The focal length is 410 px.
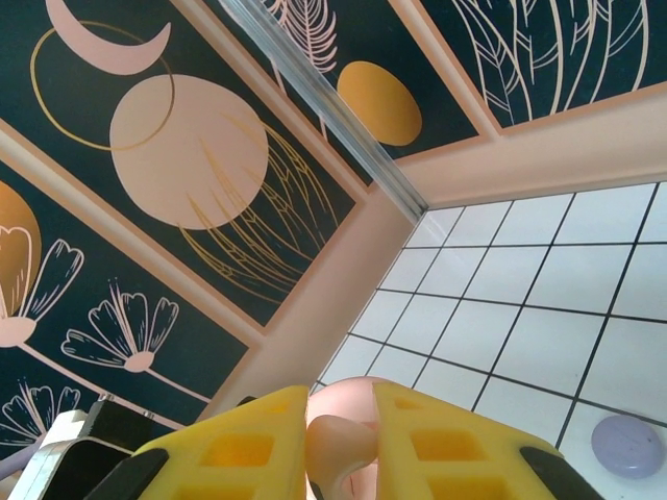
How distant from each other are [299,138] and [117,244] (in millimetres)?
368

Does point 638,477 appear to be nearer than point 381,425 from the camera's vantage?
No

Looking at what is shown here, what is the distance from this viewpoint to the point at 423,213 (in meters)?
0.89

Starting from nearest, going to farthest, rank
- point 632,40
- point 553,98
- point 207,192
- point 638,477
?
point 638,477 → point 632,40 → point 553,98 → point 207,192

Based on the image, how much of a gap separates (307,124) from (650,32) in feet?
1.71

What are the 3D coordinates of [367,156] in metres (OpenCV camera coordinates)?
(0.069, -0.197, 0.832)

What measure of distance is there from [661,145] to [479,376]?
0.36 meters

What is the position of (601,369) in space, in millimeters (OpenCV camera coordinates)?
(265, 113, 402)

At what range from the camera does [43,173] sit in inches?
22.44

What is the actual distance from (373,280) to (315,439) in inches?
28.49

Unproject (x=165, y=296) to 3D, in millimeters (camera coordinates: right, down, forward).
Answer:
(-268, 67, 654)

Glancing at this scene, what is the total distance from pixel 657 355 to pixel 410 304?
35.0 cm

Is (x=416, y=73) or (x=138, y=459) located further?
(x=416, y=73)

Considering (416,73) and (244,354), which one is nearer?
(416,73)

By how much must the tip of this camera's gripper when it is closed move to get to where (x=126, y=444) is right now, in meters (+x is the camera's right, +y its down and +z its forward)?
(-0.075, 0.033, 0.051)

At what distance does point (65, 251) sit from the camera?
0.58 meters

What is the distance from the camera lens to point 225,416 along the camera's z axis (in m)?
0.07

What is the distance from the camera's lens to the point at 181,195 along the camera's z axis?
2.193ft

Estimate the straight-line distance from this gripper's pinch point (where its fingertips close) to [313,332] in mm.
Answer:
697

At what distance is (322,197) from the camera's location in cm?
80.1

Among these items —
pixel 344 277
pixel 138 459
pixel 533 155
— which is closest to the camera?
pixel 138 459

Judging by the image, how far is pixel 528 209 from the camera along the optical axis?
63.2 centimetres

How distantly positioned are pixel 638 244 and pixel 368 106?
484 mm

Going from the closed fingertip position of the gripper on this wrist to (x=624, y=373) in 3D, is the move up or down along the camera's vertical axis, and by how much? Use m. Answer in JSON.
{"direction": "down", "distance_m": 0.078}

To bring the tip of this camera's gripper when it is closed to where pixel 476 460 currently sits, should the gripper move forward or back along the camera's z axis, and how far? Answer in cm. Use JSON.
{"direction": "back", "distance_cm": 3.2}

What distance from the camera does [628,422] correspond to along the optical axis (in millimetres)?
341

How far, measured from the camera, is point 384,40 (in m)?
0.62
